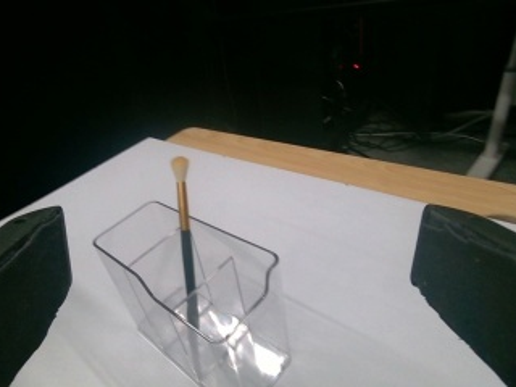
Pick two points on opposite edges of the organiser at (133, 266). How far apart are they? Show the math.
Actual size ≈ 16.3 cm
Opposite edges: (124, 218), (287, 365)
Size in the image = √((287 - 124)² + (365 - 218)²) = 219 px
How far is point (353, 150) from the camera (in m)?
1.77
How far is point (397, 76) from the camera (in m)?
1.65
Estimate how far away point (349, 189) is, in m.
0.41
